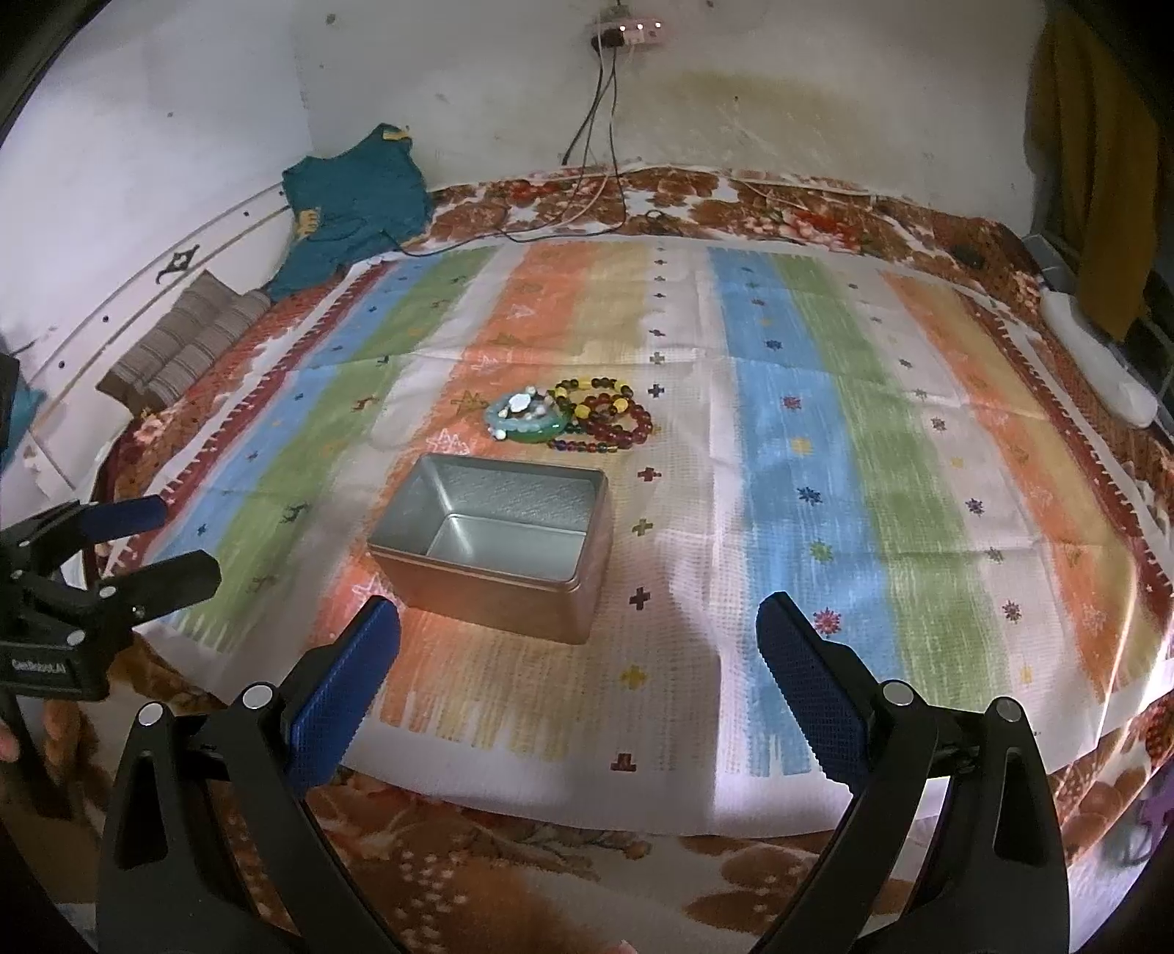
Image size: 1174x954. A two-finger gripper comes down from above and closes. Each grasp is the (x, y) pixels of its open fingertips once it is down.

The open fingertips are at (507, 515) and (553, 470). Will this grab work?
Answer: Yes

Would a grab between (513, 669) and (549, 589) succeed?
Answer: No

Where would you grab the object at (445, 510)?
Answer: [[470, 631], [489, 563]]

